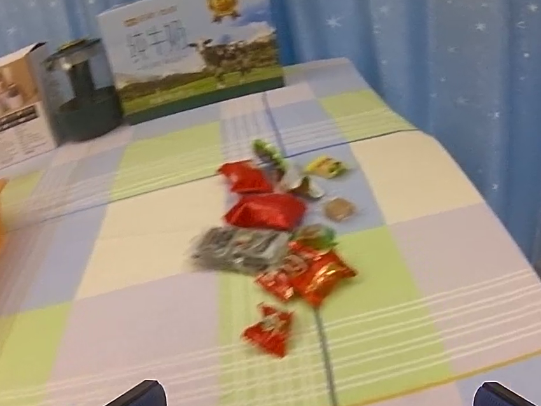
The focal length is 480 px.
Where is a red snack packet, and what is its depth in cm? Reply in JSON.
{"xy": [280, 212], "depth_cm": 41.3}
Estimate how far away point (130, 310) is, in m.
0.376
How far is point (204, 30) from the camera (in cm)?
66.2
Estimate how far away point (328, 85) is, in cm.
71.7
